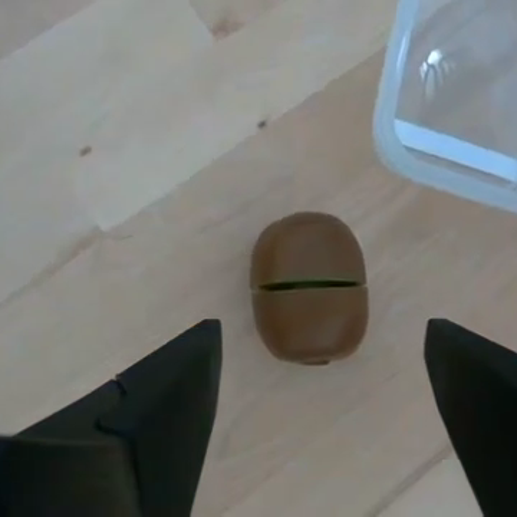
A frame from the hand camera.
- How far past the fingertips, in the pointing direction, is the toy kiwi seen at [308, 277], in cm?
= 7.7
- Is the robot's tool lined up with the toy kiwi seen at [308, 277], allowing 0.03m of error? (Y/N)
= Y
